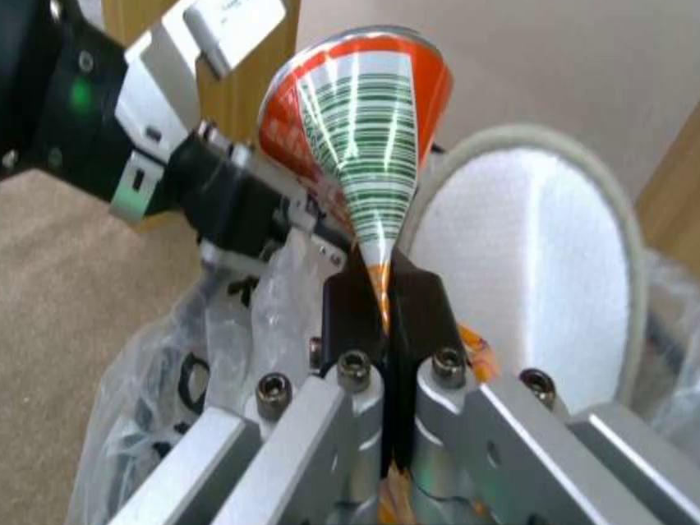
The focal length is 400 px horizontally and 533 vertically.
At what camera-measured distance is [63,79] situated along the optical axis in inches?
5.45

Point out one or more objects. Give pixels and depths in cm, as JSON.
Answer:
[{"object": "crushed can", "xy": [362, 146], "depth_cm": 12.0}]

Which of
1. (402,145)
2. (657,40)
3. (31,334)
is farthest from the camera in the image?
(657,40)

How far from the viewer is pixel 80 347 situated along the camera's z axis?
0.49m

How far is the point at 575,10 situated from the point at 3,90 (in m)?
0.81

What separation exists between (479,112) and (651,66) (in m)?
0.28

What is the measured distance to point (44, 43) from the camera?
13.0 cm

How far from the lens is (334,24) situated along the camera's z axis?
3.015ft

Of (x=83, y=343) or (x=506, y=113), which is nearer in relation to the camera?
(x=83, y=343)

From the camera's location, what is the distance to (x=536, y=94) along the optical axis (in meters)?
0.77

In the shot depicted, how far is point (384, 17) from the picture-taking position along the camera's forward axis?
2.807 ft

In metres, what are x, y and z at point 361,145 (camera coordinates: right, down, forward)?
(0.003, -0.027, 0.120)

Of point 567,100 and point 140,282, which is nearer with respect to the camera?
point 140,282

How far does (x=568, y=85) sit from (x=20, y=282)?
914 mm

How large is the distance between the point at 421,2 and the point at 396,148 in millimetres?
798

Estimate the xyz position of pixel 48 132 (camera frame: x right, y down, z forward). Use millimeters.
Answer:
(-111, -36, 141)

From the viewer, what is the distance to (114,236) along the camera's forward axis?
1.976ft

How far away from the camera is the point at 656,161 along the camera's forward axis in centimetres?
71.7
